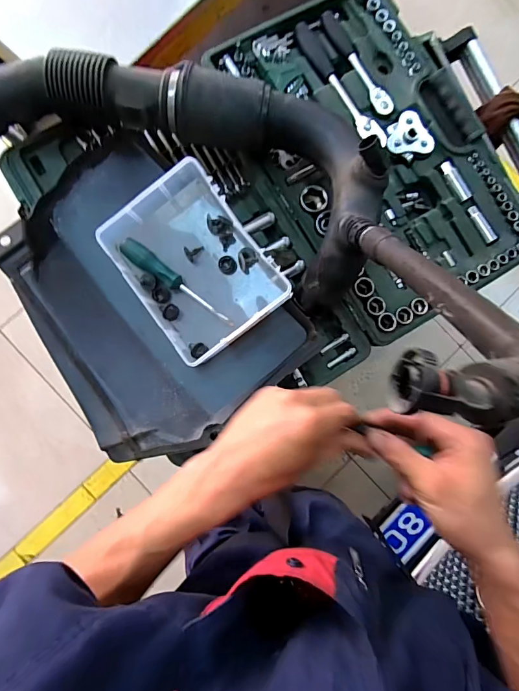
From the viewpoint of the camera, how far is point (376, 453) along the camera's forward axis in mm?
332

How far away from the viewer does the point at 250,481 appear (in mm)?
295

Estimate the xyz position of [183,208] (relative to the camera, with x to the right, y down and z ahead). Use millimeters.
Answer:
(-108, -195, 560)

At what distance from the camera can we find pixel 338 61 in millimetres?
632

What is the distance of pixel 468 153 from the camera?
0.620 m

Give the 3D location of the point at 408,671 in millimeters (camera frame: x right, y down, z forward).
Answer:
(86, 189, 224)

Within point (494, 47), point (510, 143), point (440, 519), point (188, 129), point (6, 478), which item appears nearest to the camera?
point (440, 519)

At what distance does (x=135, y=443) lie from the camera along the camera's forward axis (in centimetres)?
48.9

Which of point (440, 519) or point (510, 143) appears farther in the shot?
point (510, 143)

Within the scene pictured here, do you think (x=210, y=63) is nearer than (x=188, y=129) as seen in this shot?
No

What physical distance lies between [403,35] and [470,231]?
0.323 meters

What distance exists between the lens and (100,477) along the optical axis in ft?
4.340

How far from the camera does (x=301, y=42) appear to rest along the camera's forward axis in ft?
2.052

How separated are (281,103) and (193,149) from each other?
15.4 cm

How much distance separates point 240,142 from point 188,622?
0.538 metres

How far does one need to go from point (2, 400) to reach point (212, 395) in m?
1.093

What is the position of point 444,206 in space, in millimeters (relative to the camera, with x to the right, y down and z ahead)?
(296, -222, 630)

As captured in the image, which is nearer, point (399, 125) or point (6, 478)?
point (399, 125)

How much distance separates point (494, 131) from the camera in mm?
693

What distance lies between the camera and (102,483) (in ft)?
4.335

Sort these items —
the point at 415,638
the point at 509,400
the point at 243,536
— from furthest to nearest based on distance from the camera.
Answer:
the point at 243,536 > the point at 415,638 > the point at 509,400

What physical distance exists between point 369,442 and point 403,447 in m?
0.028

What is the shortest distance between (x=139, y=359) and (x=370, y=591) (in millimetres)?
393
